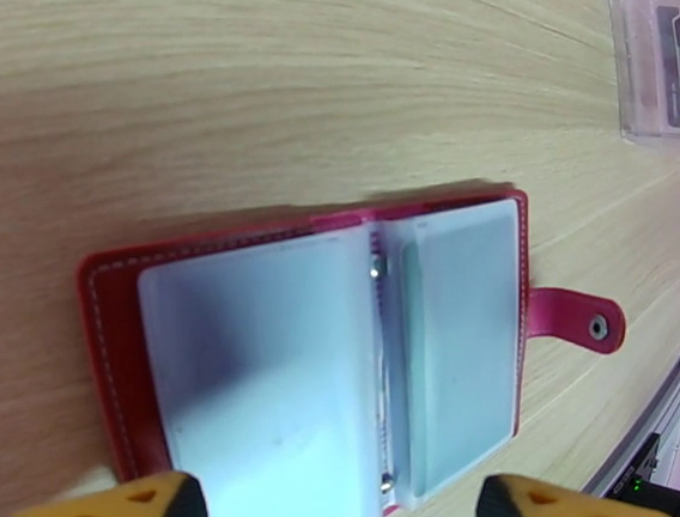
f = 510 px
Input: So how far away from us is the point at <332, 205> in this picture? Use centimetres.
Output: Its depth is about 13.1 centimetres.
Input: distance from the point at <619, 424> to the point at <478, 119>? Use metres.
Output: They're about 0.287 metres apart.
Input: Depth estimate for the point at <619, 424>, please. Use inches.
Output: Estimated at 12.7 inches.
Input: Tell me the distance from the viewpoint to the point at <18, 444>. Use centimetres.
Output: Roughly 8.5 centimetres from the viewpoint.
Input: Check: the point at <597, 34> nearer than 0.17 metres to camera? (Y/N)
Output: N
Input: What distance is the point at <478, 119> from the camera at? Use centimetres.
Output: Somewhere near 16.6 centimetres.
